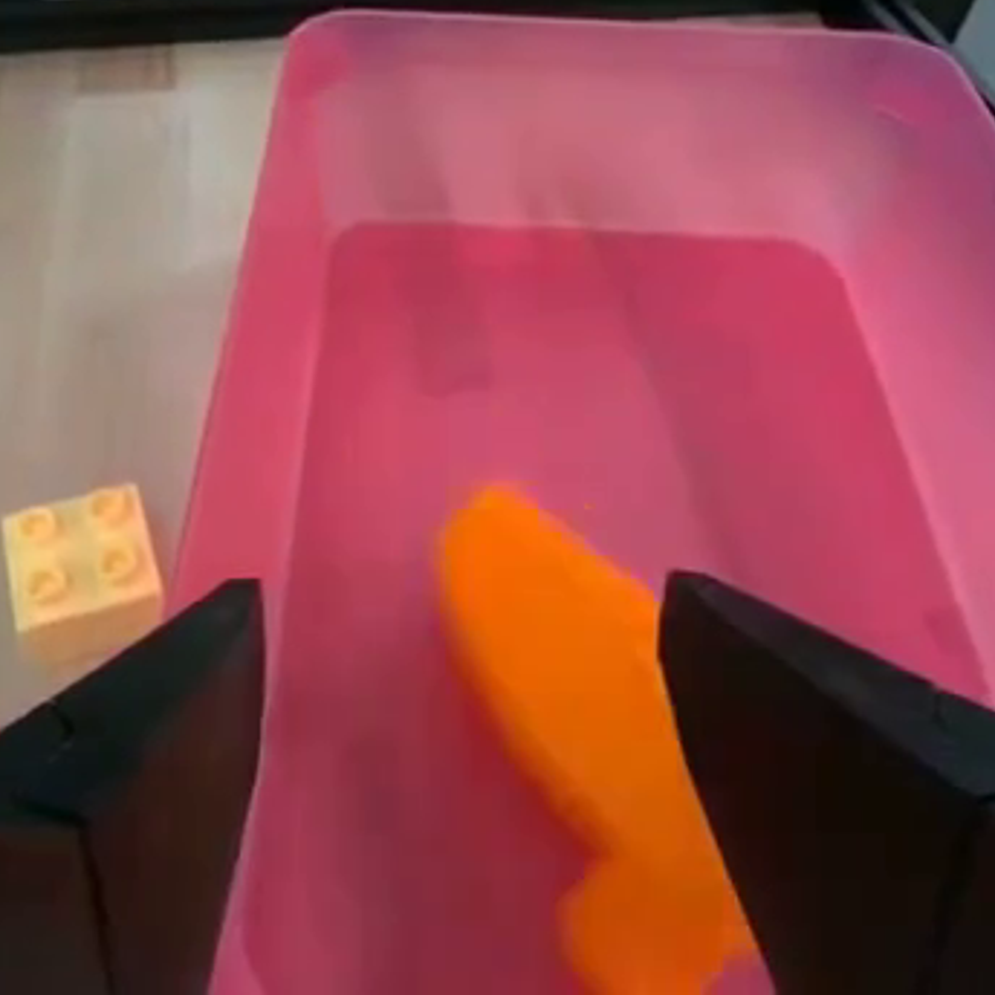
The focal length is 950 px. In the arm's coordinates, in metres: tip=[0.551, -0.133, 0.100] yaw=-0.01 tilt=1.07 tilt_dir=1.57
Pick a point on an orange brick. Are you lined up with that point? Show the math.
Orange brick: pixel (588, 736)
Where the gripper would land if lowered vertically: (456, 894)
Gap right in the picture ≈ 0.024 m
Gap up in the picture ≈ 0.019 m
Picture right, in the arm's axes = (cos(yaw), sin(yaw)) = (cos(-0.01), sin(-0.01)) = (1.000, -0.010)
Picture up, in the arm's axes = (-sin(yaw), cos(yaw)) = (0.010, 1.000)
Move = gap right × picture right + gap up × picture up = 0.024 × (1.000, -0.010) + 0.019 × (0.010, 1.000) = (0.024, 0.019) m
Goal = tip + move = (0.551, -0.133) + (0.024, 0.019) = (0.575, -0.114) m
Distance to move = √(0.024² + 0.019²) = 0.031 m
Lined up (within 0.02 m)? 0.031 ≥ 0.02, so no
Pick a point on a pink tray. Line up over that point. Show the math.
Pink tray: pixel (339, 299)
Where the gripper would land if lowered vertically: (456, 894)
Gap right in the picture ≈ -0.029 m
Gap up in the picture ≈ 0.170 m
Picture right, in the arm's axes = (cos(yaw), sin(yaw)) = (cos(-0.01), sin(-0.01)) = (1.000, -0.010)
Picture up, in the arm's axes = (-sin(yaw), cos(yaw)) = (0.010, 1.000)
Move = gap right × picture right + gap up × picture up = -0.029 × (1.000, -0.010) + 0.170 × (0.010, 1.000) = (-0.027, 0.170) m
Goal = tip + move = (0.551, -0.133) + (-0.027, 0.170) = (0.524, 0.037) m
Distance to move = √((-0.027)² + 0.170²) = 0.172 m
Lined up before moving (within 0.02 m)? 0.172 ≥ 0.02, so no
